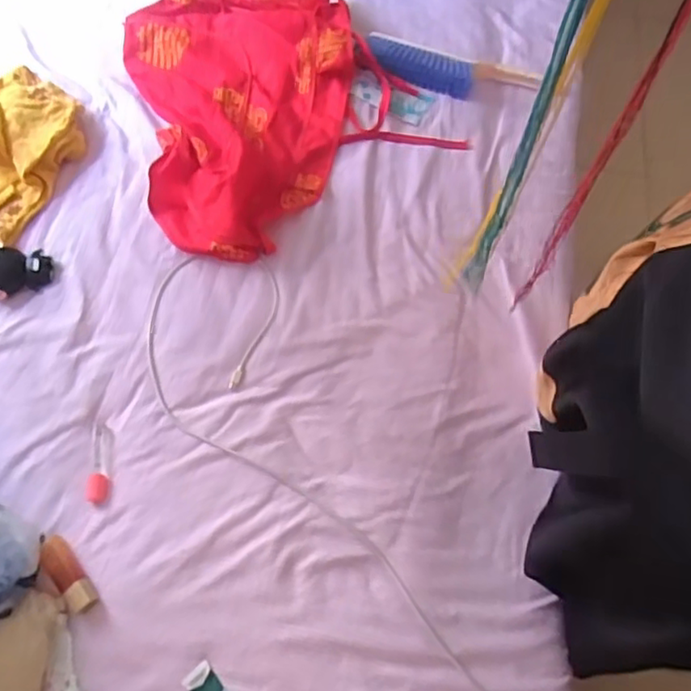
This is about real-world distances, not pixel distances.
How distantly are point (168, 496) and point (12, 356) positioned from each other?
0.881 ft

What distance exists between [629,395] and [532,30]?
2.946 ft

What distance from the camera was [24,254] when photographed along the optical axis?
2.669ft

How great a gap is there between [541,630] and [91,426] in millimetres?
539

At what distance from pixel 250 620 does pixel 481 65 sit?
837 mm

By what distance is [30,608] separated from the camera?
25.48 inches

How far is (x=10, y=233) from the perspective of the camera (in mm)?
820

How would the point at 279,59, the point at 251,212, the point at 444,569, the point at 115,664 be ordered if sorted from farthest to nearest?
1. the point at 279,59
2. the point at 251,212
3. the point at 444,569
4. the point at 115,664

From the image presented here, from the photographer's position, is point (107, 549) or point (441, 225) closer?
point (107, 549)

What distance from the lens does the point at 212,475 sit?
72.0cm

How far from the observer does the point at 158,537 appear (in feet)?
2.271

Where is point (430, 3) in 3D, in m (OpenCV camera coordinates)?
(0.149, -0.600, 1.045)

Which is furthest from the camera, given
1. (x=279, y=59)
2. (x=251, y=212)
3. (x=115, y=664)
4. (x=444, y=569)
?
(x=279, y=59)

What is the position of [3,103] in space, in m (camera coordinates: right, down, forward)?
(-0.511, -0.362, 0.872)

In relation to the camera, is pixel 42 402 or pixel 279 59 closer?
pixel 42 402

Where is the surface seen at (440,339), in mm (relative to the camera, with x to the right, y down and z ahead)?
(120, -12, 820)

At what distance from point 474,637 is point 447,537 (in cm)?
9.5

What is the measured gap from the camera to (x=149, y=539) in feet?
2.265

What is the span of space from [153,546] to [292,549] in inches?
5.76

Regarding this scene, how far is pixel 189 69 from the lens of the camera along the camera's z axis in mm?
942

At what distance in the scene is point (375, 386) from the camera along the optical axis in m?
0.785

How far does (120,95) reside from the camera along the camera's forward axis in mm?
933
